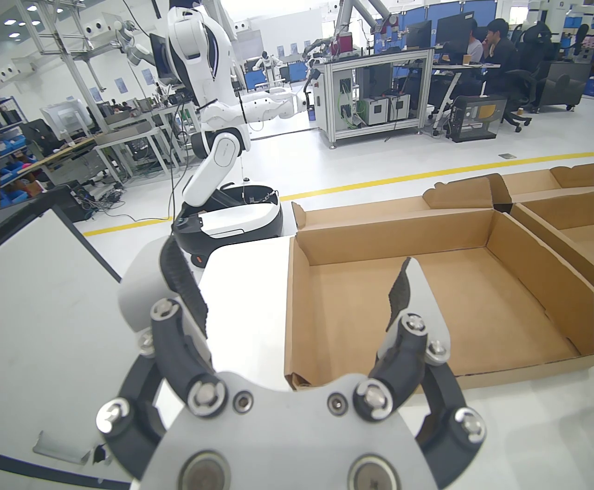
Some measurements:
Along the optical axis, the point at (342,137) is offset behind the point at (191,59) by 197.4 cm.
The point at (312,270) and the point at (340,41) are 319.0 cm apart.
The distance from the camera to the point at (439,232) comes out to 34.5 cm.
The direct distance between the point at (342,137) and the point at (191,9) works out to 229.4 cm.
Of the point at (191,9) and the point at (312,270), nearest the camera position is the point at (312,270).
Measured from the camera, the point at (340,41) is 240.7 cm away.
